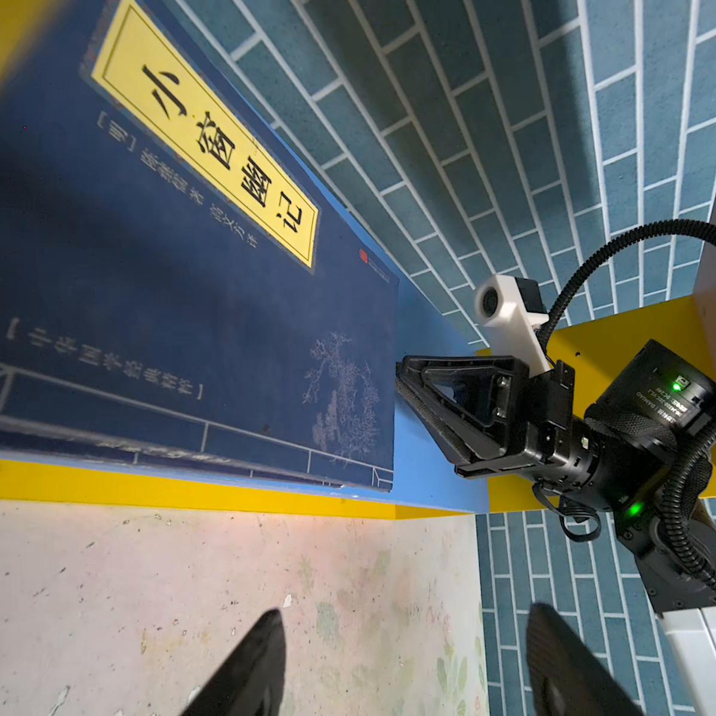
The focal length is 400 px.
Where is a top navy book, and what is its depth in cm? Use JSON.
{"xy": [148, 299], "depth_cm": 12.1}
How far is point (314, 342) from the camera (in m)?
0.185
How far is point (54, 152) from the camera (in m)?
0.105
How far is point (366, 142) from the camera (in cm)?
43.7
